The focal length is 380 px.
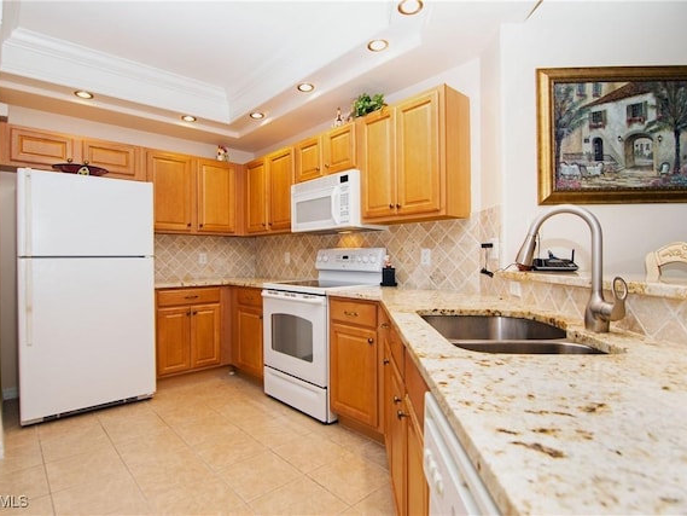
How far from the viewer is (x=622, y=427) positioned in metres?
0.56

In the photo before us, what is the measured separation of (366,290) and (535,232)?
1.29 metres

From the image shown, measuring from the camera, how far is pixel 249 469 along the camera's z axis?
1947 millimetres

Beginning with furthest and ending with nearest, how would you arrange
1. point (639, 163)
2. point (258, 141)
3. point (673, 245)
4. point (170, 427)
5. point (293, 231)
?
point (258, 141), point (293, 231), point (170, 427), point (639, 163), point (673, 245)

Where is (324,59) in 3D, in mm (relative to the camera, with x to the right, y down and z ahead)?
(-131, -1307, 2493)

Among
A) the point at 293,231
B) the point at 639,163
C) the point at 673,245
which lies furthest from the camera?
the point at 293,231

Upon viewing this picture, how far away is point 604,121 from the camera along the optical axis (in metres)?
2.03

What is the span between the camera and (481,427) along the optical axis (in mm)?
556

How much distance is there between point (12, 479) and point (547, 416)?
97.0 inches

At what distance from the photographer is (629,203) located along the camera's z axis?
205 cm

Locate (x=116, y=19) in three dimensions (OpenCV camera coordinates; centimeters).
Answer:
(-142, -149, 232)

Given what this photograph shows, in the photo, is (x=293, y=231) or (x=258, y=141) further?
(x=258, y=141)

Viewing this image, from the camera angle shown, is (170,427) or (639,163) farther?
(170,427)

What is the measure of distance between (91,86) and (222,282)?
1.83 m

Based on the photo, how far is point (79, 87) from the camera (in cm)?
270

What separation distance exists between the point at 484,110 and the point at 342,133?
0.98 metres

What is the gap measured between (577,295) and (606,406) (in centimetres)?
96

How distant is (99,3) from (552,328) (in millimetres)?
2916

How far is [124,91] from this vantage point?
115 inches

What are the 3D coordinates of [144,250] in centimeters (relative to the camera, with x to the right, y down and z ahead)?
(-151, -5, 282)

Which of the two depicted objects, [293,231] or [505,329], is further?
[293,231]

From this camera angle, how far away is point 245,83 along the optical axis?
10.4ft

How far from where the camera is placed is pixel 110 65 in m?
2.80
